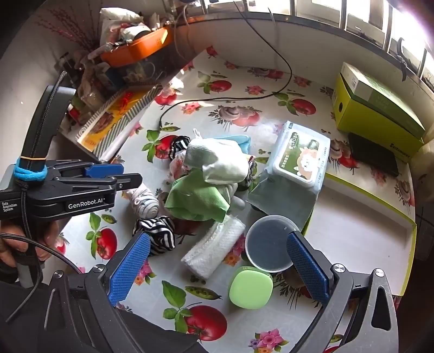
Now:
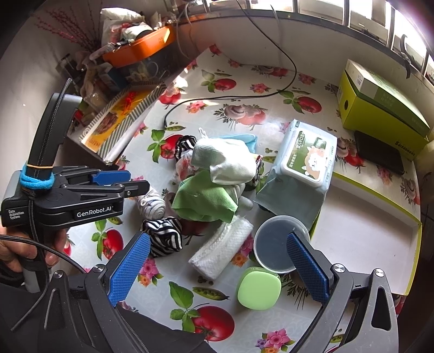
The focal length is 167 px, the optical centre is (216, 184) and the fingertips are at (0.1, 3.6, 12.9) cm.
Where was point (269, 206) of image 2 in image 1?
[261, 206]
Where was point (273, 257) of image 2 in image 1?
[265, 256]
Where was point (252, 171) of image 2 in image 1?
[245, 171]
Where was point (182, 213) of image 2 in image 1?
[175, 213]
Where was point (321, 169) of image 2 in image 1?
[313, 170]
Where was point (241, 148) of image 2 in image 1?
[233, 149]
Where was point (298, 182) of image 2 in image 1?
[290, 182]
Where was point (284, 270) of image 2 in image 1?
[276, 269]
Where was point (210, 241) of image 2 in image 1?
[202, 241]
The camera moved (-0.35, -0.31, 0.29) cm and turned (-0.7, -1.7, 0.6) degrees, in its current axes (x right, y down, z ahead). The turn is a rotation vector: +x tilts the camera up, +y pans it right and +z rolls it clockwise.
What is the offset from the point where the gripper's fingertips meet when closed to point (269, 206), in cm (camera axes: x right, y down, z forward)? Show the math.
In image 1: (261, 206)
Lens distortion: small
With the camera's turn undone = (261, 206) rotated by (0.7, 1.7, -0.6) degrees = (267, 204)
Parallax in x = 267 - 269 = -2 px, too small to triangulate
Estimated depth ≈ 23.1 cm
Right of the camera ≈ 7.6 cm
Down from the camera ≈ 3.2 cm
From the fingertips = (right, down, depth) - fingertips = (7.6, 3.2, 23.1) - (0.1, 3.6, 12.9) = (7.5, -0.4, 10.2) cm
Between the fingers? no
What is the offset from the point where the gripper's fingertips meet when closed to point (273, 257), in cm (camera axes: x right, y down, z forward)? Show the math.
In image 1: (265, 256)
Lens distortion: too large to triangulate
Estimated depth ≈ 17.3 cm
Right of the camera ≈ 6.6 cm
Down from the camera ≈ 8.5 cm
From the fingertips = (right, down, depth) - fingertips = (6.6, 8.5, 17.3) - (0.1, 3.6, 12.9) = (6.5, 4.9, 4.4) cm
Between the fingers? no
